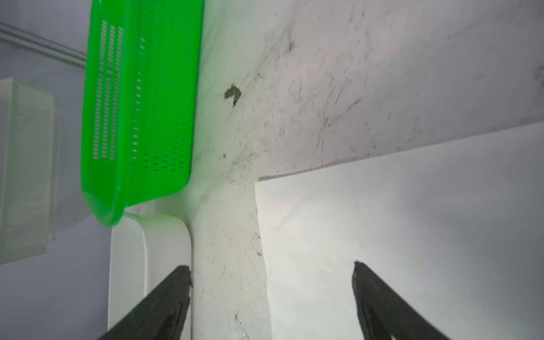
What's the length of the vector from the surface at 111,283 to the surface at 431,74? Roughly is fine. 47 cm.
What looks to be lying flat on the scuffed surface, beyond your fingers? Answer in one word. Paper
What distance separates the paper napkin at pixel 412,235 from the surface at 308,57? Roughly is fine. 15 cm.
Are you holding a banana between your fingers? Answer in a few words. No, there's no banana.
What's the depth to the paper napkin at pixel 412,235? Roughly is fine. 12 cm.
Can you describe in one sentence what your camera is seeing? A bright green plastic basket and two pale containers are at the left, and a plain white sheet lies on a light, scuffed surface, with two dark gripper fingers at the bottom edge.
